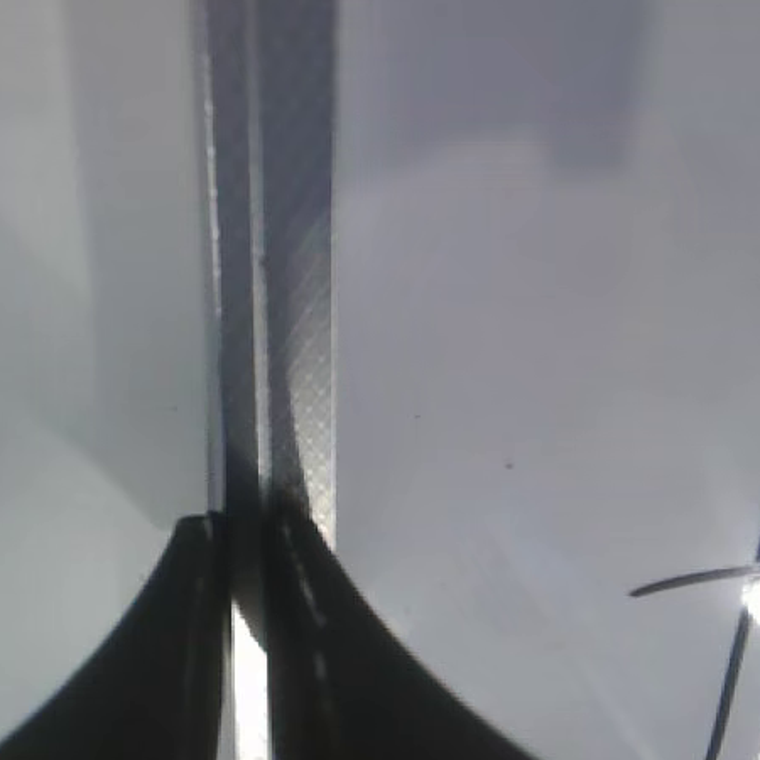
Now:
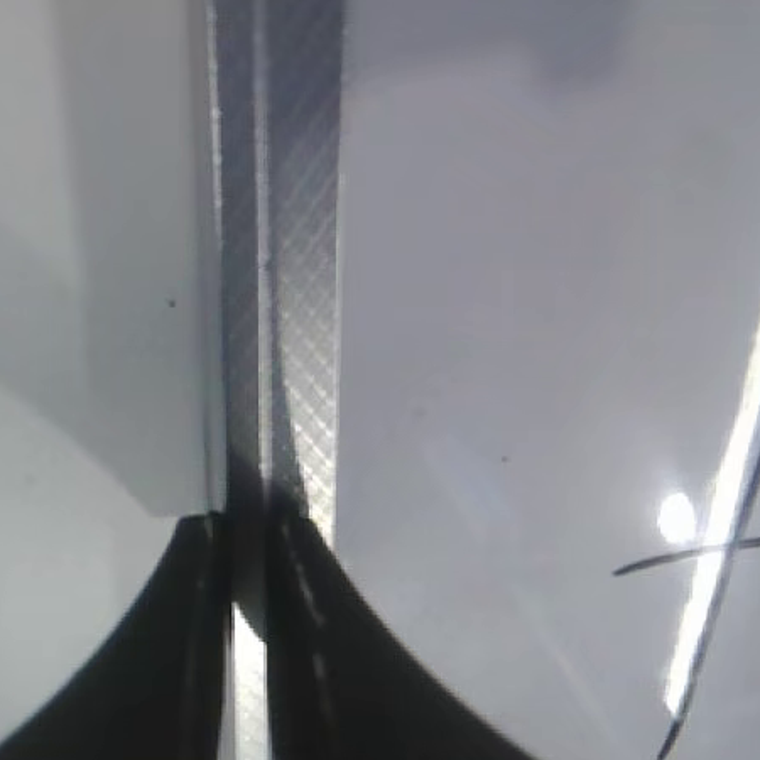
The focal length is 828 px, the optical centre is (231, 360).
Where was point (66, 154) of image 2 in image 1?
[165, 261]
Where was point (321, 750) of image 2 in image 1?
on the gripper
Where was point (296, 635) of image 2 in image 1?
on the gripper
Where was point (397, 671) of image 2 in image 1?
on the gripper
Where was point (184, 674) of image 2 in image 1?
on the gripper
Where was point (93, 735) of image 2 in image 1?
on the gripper
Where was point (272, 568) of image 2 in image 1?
on the gripper
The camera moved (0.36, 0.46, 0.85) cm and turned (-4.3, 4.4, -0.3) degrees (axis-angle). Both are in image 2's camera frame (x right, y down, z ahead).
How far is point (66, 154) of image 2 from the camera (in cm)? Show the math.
In image 1: (165, 261)
Lens distortion: small
Without the rotation = (165, 261) rotated by (4.3, -4.4, 0.3) degrees = (100, 196)
Disparity in y = 196 - 154 = 42 px
Pixels from centre = 196 - 360 = -164 px
Depth = (focal length · move down - pixels from centre · move ahead) / disparity = (828 · 0.46 - (-164) · 0.85) / 42 = (380.88 - (-139.4)) / 42 = 520.28 / 42 = 12.4 cm
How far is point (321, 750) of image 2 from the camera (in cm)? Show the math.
In image 1: it moves with the camera, so can't triangulate
Estimated depth ≈ 6.7 cm
